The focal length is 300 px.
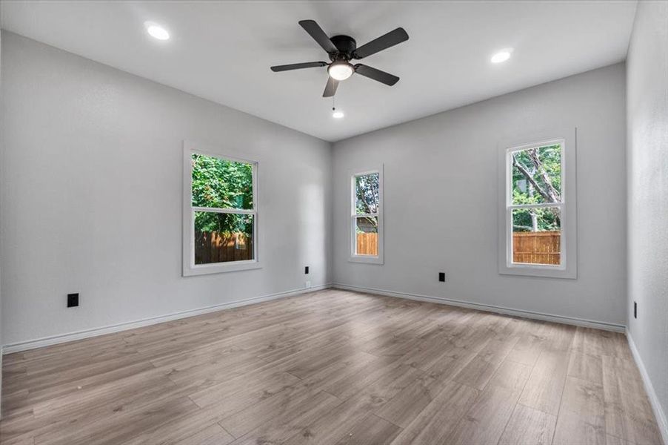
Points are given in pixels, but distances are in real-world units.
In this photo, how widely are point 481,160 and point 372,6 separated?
2.48m

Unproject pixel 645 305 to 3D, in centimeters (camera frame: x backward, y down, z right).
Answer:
(-205, 57, 213)

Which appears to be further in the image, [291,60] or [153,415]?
[291,60]

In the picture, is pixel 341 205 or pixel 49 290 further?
pixel 341 205

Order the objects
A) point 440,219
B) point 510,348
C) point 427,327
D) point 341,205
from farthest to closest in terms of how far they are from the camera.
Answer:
point 341,205, point 440,219, point 427,327, point 510,348

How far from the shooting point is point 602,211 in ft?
10.2

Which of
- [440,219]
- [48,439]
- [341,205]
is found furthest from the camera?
[341,205]

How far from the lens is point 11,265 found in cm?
251

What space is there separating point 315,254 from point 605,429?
414 centimetres

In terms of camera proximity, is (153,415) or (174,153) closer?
(153,415)

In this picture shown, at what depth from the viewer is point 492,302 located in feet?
12.5

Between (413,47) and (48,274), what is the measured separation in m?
3.90

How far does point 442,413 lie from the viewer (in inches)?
66.7

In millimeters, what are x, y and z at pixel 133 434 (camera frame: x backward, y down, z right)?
(-1520, 1076, -1016)

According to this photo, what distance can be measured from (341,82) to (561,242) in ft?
10.1

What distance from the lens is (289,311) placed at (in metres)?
3.86

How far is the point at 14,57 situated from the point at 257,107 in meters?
2.29

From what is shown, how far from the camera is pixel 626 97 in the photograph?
2.92 metres

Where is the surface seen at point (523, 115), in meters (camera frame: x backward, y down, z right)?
(-3.60, -1.29, 2.28)

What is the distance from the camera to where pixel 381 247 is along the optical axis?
4926 millimetres

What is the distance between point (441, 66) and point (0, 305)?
421 cm

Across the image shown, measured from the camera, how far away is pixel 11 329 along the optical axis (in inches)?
99.1

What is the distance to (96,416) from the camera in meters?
1.68
